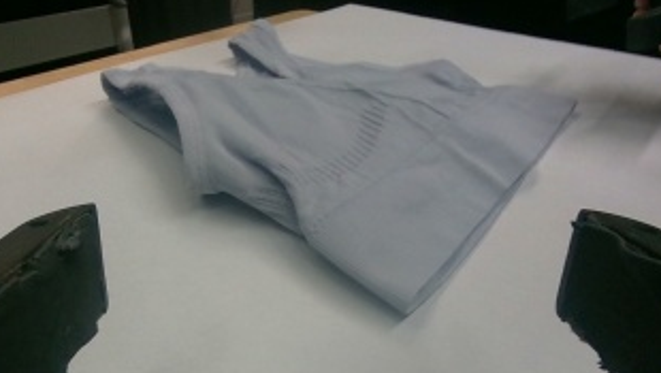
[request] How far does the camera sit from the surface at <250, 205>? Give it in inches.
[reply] about 9.7 inches
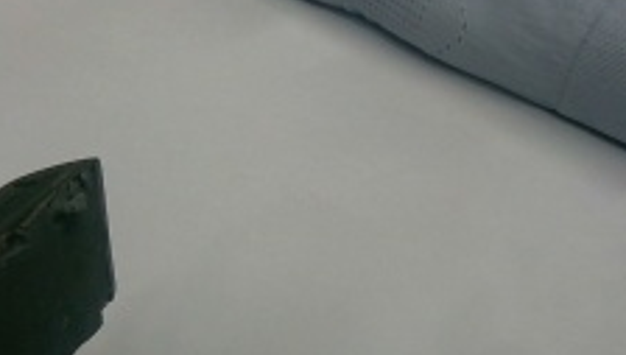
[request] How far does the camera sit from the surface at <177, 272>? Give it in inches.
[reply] about 7.6 inches
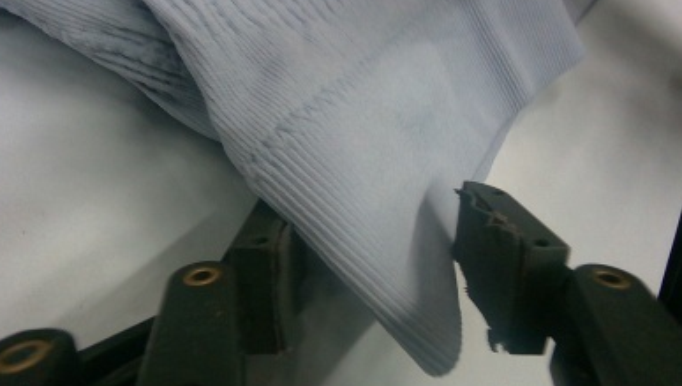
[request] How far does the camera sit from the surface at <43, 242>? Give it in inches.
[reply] about 3.5 inches
